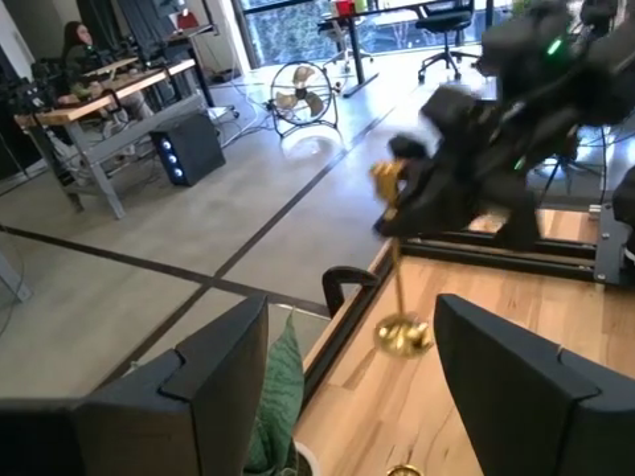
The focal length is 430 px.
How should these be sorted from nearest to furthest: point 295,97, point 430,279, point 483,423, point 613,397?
1. point 613,397
2. point 483,423
3. point 430,279
4. point 295,97

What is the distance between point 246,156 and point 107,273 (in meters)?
1.75

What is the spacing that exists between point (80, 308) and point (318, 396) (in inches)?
94.75

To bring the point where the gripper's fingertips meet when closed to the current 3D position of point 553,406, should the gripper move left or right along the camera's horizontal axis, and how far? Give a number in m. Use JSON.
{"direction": "right", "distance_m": 0.025}

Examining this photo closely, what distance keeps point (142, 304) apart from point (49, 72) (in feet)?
7.03

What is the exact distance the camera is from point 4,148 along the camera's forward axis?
479.1cm

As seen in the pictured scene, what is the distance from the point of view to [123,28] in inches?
142.31

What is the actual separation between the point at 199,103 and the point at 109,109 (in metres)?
0.84

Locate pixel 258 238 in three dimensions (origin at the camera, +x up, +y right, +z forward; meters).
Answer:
(-0.005, -0.378, 2.753)

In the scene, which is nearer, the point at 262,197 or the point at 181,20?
the point at 262,197

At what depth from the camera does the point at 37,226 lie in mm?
3740

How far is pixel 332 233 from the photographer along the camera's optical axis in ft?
8.55

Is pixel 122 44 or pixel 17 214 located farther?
pixel 17 214

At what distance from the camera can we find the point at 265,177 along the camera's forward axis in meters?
3.53

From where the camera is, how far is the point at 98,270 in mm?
2861

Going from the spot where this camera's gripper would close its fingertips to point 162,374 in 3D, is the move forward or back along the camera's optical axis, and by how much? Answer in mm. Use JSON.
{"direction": "back", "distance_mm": 45}

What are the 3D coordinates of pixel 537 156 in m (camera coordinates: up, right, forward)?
(0.074, 0.199, 0.387)

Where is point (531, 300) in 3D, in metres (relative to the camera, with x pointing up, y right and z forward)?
(-0.095, 0.322, 0.644)

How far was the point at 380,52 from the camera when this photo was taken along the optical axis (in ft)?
17.03

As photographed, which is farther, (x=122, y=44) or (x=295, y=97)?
(x=295, y=97)

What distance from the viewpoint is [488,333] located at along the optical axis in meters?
0.08

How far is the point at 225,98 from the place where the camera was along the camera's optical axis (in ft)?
18.10

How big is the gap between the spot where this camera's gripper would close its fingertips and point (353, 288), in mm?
627

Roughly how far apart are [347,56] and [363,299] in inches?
196.80

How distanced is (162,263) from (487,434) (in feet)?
9.43

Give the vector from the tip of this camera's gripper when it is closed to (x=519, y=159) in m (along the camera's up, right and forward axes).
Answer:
(0.091, 0.173, 0.277)

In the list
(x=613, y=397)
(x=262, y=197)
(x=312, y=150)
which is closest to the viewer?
(x=613, y=397)
